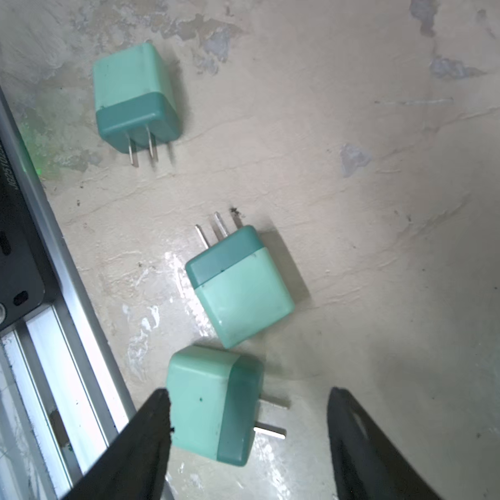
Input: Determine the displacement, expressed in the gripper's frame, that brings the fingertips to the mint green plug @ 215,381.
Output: Left: 0.7 inches / down: 1.0 inches / forward: 1.2 inches
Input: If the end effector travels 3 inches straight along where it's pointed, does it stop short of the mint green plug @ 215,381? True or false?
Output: False
